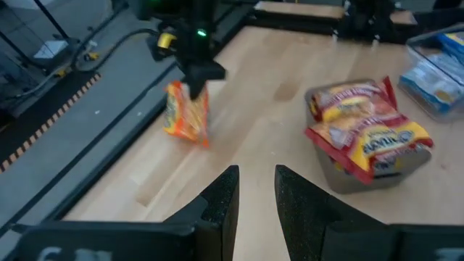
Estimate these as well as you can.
**Question:** The packet at (185, 116): nearer than 70 cm to the end effector's fingertips? Reply YES or NO.
**Answer:** YES

